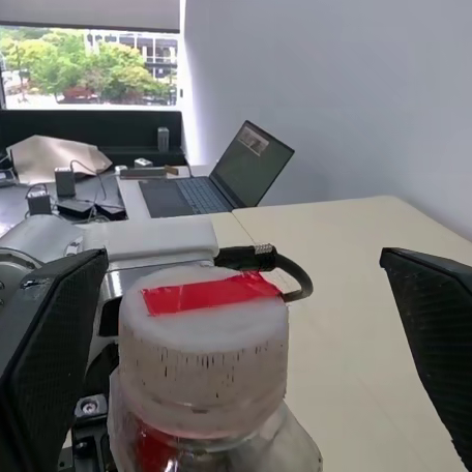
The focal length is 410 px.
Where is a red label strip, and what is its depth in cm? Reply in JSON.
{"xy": [169, 300], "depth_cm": 8.8}
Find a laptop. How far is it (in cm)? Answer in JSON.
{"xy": [166, 195], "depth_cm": 96.8}
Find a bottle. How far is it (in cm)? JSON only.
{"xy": [199, 383], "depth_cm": 7.8}
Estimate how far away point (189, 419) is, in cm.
8.1
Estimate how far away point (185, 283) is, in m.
0.094
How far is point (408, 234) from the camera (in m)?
0.712
